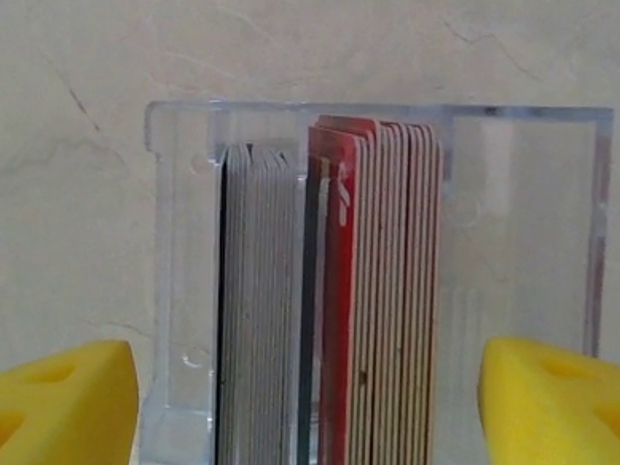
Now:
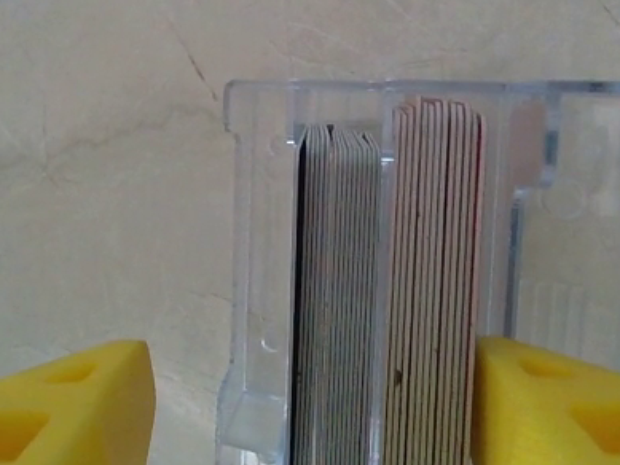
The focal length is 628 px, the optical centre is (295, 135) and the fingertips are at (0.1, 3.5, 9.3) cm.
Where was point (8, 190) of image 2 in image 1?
out of view
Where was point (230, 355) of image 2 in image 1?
[152, 373]
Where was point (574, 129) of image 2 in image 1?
[466, 148]
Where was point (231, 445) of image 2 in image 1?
[154, 461]
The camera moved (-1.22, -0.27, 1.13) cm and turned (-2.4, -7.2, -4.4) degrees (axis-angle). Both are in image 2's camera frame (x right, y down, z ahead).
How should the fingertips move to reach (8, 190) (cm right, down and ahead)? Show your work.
In image 1: out of view, so can't triangulate
Depth by eye ≈ 22.5 cm
Right of the camera = (x - centre x) · depth / focal length = (8 - 295) · 22.5 / 628 = -10.3 cm
Down from the camera = (y - centre y) · depth / focal length = (190 - 135) · 22.5 / 628 = 2.0 cm
From the fingertips = (right, down, depth) - fingertips = (-10.3, 2.0, 22.5) - (0.1, 3.5, 9.3) = (-10.4, -1.5, 13.2) cm
Would closing now pinch that exact spot? no
